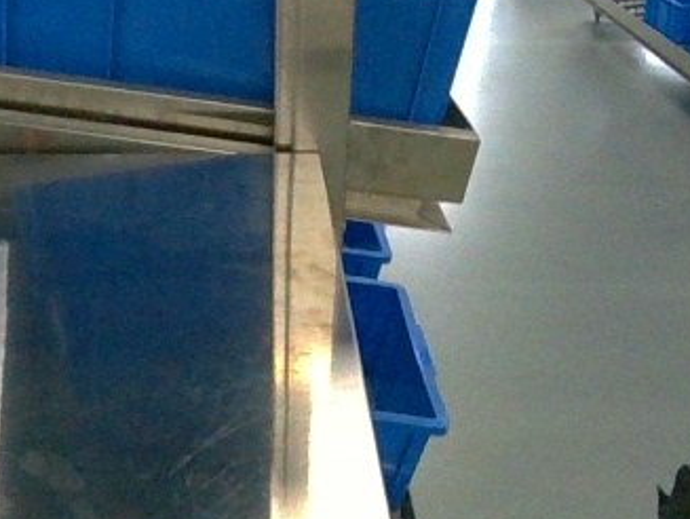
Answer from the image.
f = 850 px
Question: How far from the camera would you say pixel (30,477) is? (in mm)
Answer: Estimated at 377 mm.

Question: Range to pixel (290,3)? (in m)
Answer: The depth is 0.689 m.

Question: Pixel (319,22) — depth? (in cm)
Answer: 69.7 cm from the camera.

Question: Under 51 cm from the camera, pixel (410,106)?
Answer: no

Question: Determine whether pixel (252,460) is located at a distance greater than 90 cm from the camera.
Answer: no

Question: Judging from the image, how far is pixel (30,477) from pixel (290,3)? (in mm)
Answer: roughly 451 mm

